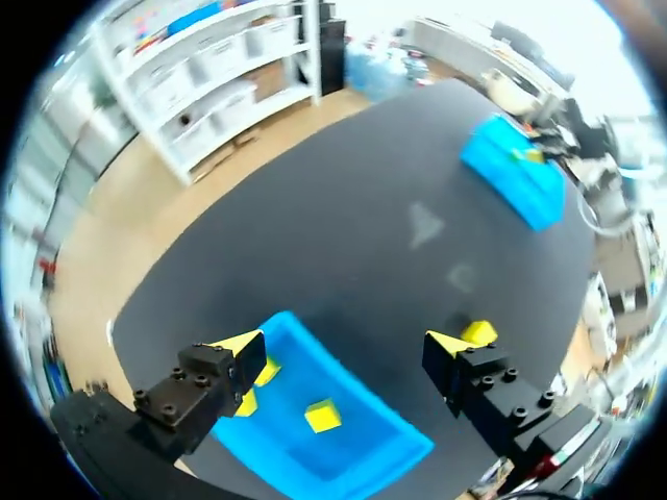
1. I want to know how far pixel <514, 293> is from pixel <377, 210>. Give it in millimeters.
around 267mm
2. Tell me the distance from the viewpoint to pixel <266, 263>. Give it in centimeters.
around 28.3cm
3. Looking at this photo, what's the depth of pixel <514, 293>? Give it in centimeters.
around 27.7cm
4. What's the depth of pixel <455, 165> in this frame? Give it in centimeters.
around 35.2cm
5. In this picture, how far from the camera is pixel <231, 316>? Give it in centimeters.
around 25.9cm
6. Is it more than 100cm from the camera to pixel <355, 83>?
yes
